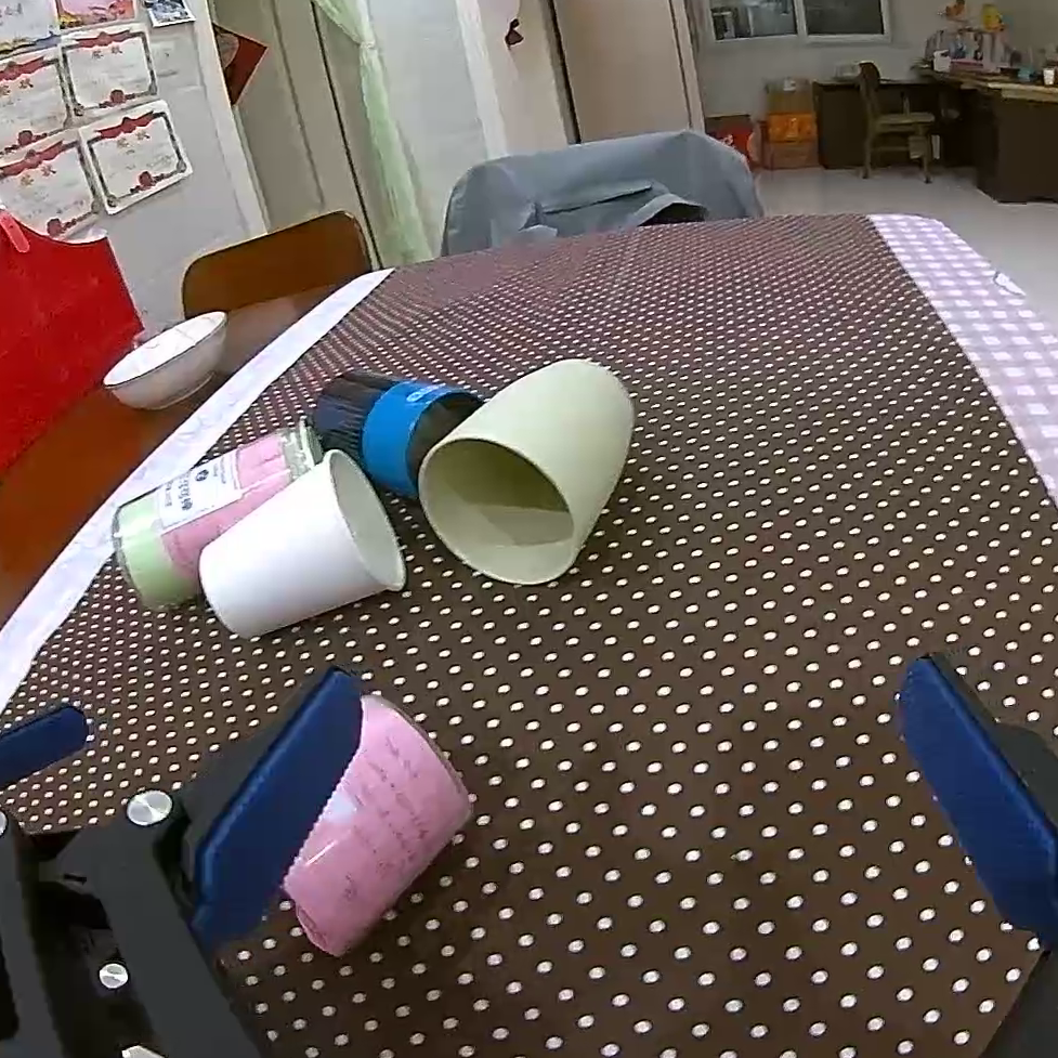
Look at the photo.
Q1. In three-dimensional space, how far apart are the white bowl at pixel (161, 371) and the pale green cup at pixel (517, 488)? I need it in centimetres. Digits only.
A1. 50.7

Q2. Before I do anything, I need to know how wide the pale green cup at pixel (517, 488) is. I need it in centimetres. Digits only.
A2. 6.9

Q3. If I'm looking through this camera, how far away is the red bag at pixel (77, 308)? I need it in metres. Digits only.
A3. 0.731

